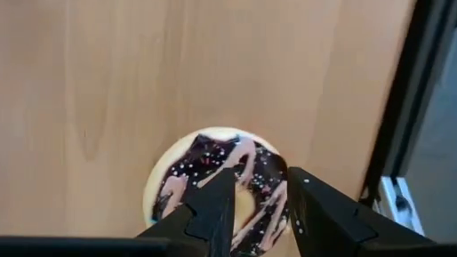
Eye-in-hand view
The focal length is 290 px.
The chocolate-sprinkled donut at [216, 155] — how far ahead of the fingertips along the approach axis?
4 centimetres
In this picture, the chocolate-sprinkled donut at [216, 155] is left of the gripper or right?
left
